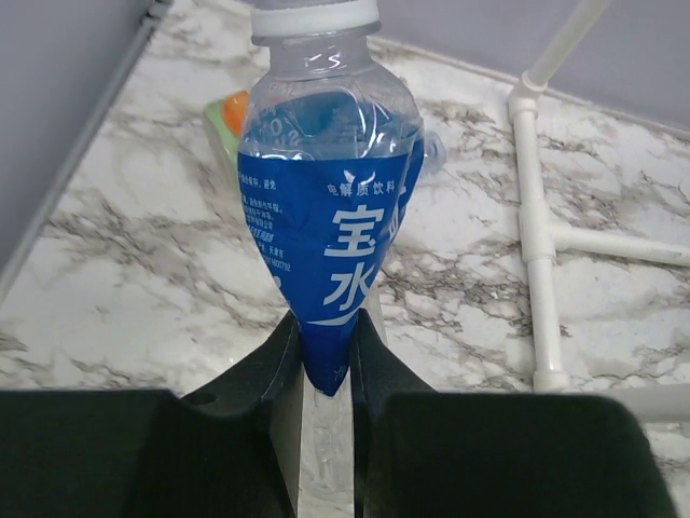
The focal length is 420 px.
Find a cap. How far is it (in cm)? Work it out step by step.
Location: (288, 18)
Edge pixels: (251, 18), (378, 18)
Apparent span = 378 - 251 = 127 px
Actual span ≈ 3.0 cm
Distance from the camera = focal length · actual span / apparent span = 420 · 3.0 / 127 = 9.9 cm
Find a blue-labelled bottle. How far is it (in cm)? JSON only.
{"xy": [331, 155], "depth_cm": 9.7}
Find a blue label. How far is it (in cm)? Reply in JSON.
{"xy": [325, 218], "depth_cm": 10.2}
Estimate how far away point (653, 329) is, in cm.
47.0
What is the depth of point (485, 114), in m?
0.544
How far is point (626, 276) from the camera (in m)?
0.489
